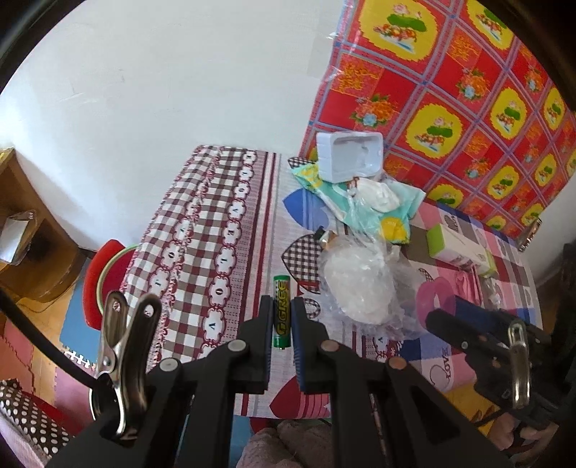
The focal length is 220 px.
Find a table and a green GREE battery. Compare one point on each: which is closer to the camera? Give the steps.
Table: at (202, 230), depth ≈ 27.1 cm
Green GREE battery: at (281, 313), depth ≈ 11.4 cm
Comparison: 11.4 < 27.1
Answer: green GREE battery
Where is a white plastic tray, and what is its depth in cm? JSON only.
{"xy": [349, 157], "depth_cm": 32.1}
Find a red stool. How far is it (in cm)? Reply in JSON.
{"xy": [93, 281], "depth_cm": 44.8}
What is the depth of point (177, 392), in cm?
5.6
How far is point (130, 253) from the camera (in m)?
0.53
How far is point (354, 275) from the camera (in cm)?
24.9
